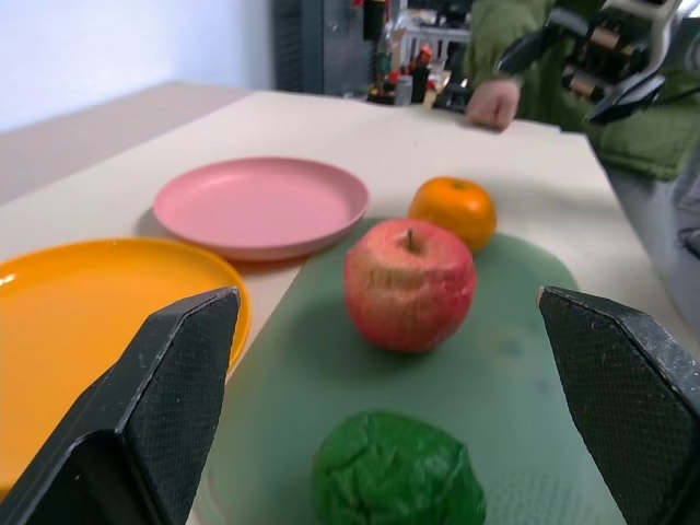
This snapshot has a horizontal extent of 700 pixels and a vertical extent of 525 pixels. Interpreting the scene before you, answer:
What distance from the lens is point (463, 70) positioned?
0.81m

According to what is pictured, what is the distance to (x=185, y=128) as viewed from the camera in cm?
63.8

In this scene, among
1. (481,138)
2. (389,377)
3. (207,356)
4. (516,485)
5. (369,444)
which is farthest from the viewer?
(481,138)

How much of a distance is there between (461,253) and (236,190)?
0.28 metres

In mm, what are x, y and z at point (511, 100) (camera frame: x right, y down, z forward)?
(267, -273, 710)

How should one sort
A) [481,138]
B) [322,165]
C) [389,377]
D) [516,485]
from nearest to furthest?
[516,485], [389,377], [322,165], [481,138]

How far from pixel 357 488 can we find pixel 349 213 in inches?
11.04

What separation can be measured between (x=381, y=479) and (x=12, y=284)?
28.8 cm

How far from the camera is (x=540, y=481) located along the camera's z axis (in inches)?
7.70

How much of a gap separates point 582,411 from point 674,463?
0.02 meters

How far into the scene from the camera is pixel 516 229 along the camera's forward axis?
1.329 feet

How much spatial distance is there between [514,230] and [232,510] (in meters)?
0.33

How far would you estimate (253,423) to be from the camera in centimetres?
21.6

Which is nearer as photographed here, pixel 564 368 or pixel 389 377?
pixel 564 368

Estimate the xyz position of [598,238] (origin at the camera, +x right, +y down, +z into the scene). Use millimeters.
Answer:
(231, -24, 399)

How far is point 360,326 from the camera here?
0.25 metres

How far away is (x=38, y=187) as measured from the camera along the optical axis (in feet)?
1.46

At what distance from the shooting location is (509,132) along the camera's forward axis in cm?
71.2

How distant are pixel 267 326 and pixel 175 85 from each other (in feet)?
2.53

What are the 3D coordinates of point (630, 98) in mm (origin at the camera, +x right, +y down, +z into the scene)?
(203, -120, 308)

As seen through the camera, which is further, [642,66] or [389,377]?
[642,66]

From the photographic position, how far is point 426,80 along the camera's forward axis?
2.946 feet
